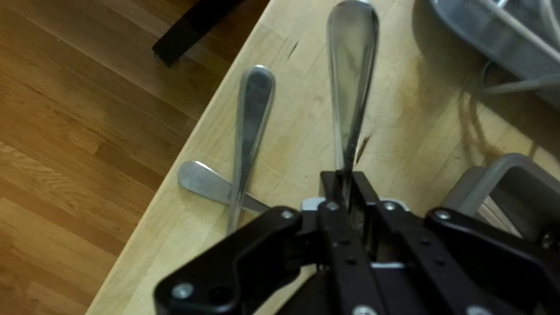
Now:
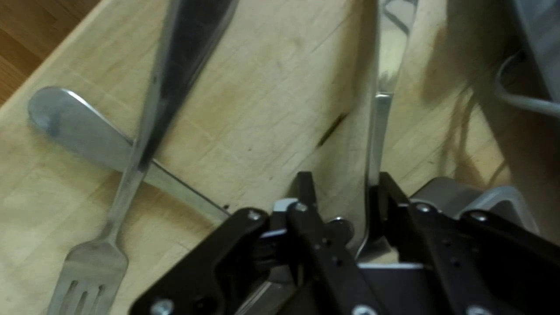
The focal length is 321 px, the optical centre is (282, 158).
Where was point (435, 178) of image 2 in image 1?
[467, 170]
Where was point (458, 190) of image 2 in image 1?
[481, 171]
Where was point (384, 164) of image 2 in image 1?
[414, 167]
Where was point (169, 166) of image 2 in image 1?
[257, 197]
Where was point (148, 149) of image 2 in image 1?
[240, 187]
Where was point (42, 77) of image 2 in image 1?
[182, 157]
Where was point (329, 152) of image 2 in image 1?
[365, 167]
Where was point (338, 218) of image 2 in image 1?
hidden
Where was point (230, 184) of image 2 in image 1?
[299, 204]
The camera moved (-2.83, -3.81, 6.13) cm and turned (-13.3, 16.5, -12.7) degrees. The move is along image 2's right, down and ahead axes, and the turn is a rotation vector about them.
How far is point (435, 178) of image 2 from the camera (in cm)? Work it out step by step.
In image 1: (467, 170)
Lens distortion: small
Without the rotation = (467, 170) rotated by (13.3, -16.5, 12.7) degrees = (361, 125)
Disparity in x = 361 − 435 = -74 px
Pixels from centre = 361 − 282 = 79 px
Depth = (focal length × move right − pixels from centre × move ahead) ÷ disparity = (321 × (-2.83) − 79 × 6.13) ÷ (-74) = (-908.43 − 484.27) ÷ (-74) = -1392.7 ÷ (-74) = 18.8 cm
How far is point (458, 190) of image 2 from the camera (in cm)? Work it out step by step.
In image 1: (481, 171)
Lens distortion: small
Without the rotation = (481, 171) rotated by (13.3, -16.5, 12.7) degrees = (372, 128)
Disparity in x = 372 − 458 = -86 px
Pixels from centre = 372 − 282 = 90 px
Depth = (focal length × move right − pixels from centre × move ahead) ÷ disparity = (321 × (-2.83) − 90 × 6.13) ÷ (-86) = (-908.43 − 551.7) ÷ (-86) = -1460.13 ÷ (-86) = 17.0 cm
